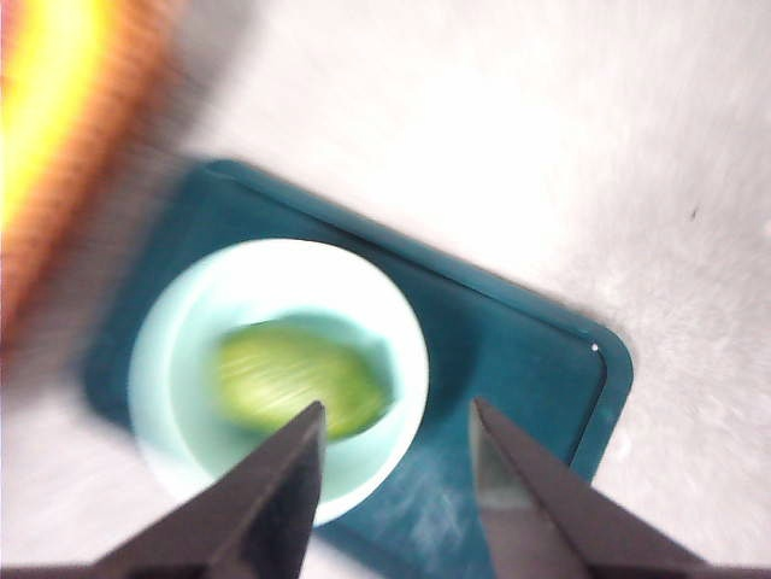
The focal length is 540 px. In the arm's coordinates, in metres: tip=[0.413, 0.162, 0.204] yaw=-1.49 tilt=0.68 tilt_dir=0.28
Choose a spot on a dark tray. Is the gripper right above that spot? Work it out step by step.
Dark tray: pixel (504, 344)
Where the gripper would land: (444, 438)
Gap right in the picture ≈ 0.032 m
Gap up in the picture ≈ 0.047 m
Picture right, in the arm's axes = (cos(yaw), sin(yaw)) = (cos(-1.49), sin(-1.49)) = (0.081, -0.997)
Picture up, in the arm's axes = (-sin(yaw), cos(yaw)) = (0.997, 0.081)
Move = gap right * picture right + gap up * picture up = 0.032 * (0.081, -0.997) + 0.047 * (0.997, 0.081) = (0.049, -0.028) m
New position = tip + move = (0.413, 0.162) + (0.049, -0.028) = (0.462, 0.134) m
Distance to move = sqrt(0.049^2 + (-0.028)^2) = 0.056 m
Lined up (within 0.02 m)? 0.056 >= 0.02, so no
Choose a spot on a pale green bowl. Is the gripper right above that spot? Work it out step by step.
Pale green bowl: pixel (253, 282)
Where the gripper would land: (444, 438)
Gap right in the picture ≈ -0.086 m
Gap up in the picture ≈ 0.069 m
Picture right, in the arm's axes = (cos(yaw), sin(yaw)) = (cos(-1.49), sin(-1.49)) = (0.081, -0.997)
Picture up, in the arm's axes = (-sin(yaw), cos(yaw)) = (0.997, 0.081)
Move = gap right * picture right + gap up * picture up = -0.086 * (0.081, -0.997) + 0.069 * (0.997, 0.081) = (0.062, 0.091) m
New position = tip + move = (0.413, 0.162) + (0.062, 0.091) = (0.475, 0.253) m
Distance to move = sqrt(0.062^2 + 0.091^2) = 0.110 m
Lined up (within 0.02 m)? 0.110 >= 0.02, so no
